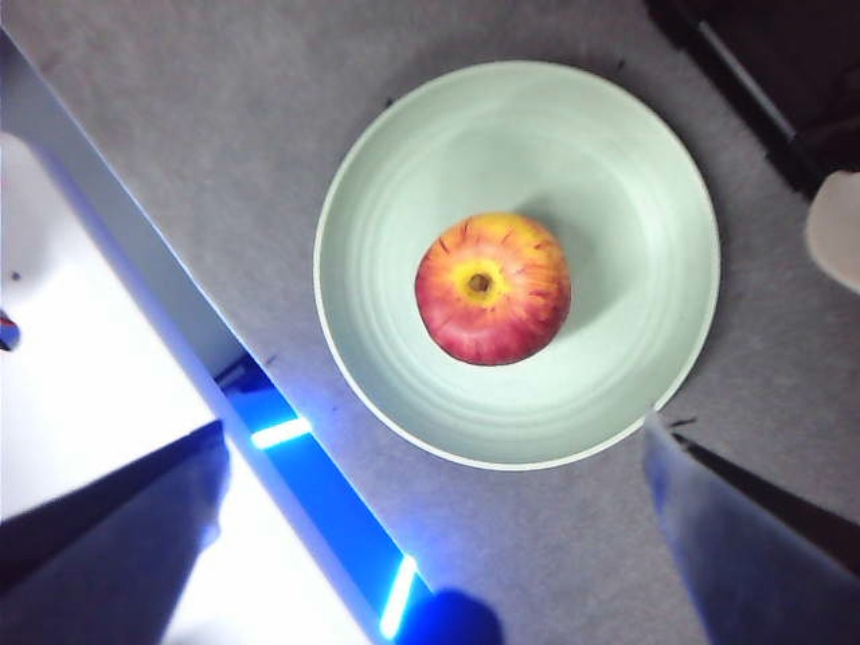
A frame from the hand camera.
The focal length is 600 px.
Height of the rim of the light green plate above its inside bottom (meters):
0.019
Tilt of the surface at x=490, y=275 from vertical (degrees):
80
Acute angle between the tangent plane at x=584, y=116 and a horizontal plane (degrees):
31
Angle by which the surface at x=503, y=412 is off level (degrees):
17
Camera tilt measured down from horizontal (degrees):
78
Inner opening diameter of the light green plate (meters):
0.189
